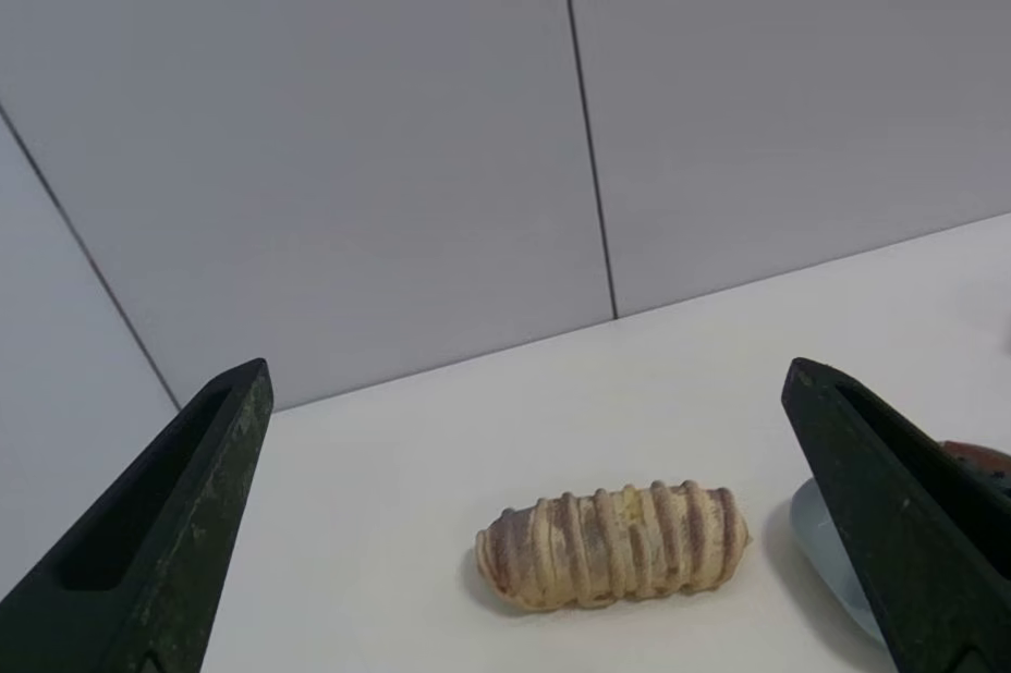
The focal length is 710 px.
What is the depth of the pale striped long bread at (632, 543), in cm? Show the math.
Real size ≈ 14.8 cm
Endpoints: (478, 564), (746, 528)
Size in pixels = √((746 - 478)² + (564 - 528)²) = 270 px
Depth = focal length × real size / size in pixels = 710 × 14.8 / 270 = 38.9 cm
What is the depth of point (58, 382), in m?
0.478
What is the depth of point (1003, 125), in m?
0.574
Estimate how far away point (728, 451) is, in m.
0.470
